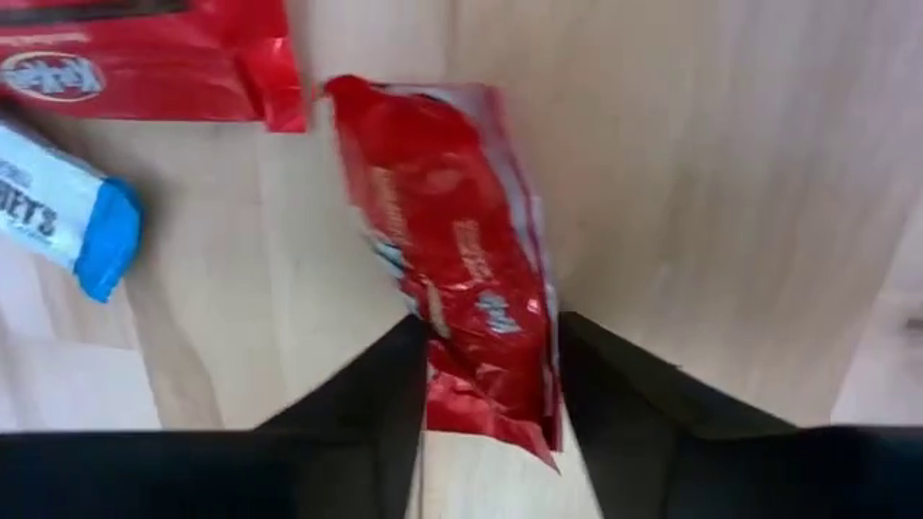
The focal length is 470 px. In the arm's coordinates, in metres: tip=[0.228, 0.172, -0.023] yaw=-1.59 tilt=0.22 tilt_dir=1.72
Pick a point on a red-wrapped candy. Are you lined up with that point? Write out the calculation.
Red-wrapped candy: at (469, 274)
Spot straight below the gripper: (504, 336)
Offset right in the picture ≈ -0.004 m
Offset up in the picture ≈ 0.025 m
Picture right, in the arm's axes = (cos(yaw), sin(yaw)) = (cos(-1.59), sin(-1.59)) = (-0.019, -1.000)
Picture up, in the arm's axes = (-sin(yaw), cos(yaw)) = (1.000, -0.019)
Move = offset right × picture right + offset up × picture up = -0.004 × (-0.019, -1.000) + 0.025 × (1.000, -0.019) = (0.025, 0.004) m
Goal = tip + move = (0.228, 0.172) + (0.025, 0.004) = (0.253, 0.176) m
Length of the move = √(0.025² + 0.004²) = 0.025 m
Lined up (within 0.02 m)? 0.025 ≥ 0.02, so no
